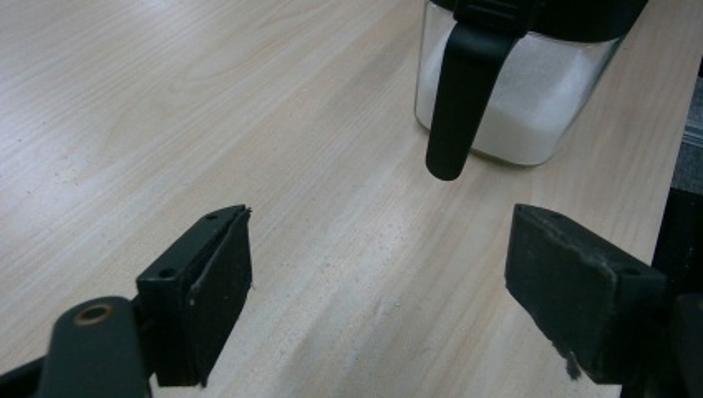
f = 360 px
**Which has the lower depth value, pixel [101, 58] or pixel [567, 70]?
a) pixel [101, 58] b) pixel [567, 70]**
b

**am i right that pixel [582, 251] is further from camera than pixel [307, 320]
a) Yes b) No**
b

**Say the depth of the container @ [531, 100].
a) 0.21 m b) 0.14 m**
b

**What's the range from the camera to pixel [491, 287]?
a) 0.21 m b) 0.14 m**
b

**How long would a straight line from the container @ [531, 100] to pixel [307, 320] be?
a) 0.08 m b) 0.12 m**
b

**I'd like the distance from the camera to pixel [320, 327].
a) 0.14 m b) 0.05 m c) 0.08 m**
a

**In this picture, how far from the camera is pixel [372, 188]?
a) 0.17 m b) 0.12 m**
a

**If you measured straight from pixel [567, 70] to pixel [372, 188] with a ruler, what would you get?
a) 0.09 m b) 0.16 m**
a

